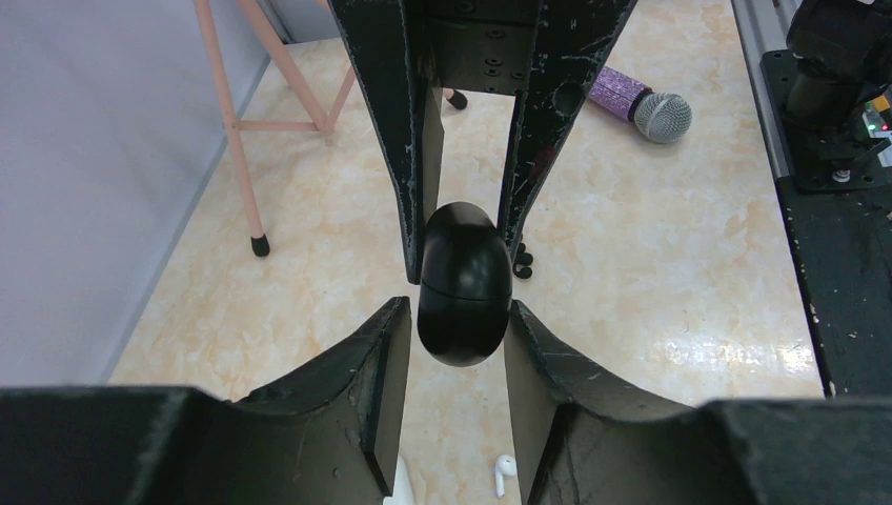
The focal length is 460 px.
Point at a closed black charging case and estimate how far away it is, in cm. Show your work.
Position in the image: (464, 282)
Endpoints: (421, 281), (511, 289)
Span in the image = √((511 - 421)² + (289 - 281)²) = 90 px
Actual span ≈ 2.4 cm
Distance from the camera = focal length × actual span / span in the image = 460 × 2.4 / 90 = 12.3 cm
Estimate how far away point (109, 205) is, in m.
0.56
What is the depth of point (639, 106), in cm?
49.0
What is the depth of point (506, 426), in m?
0.39
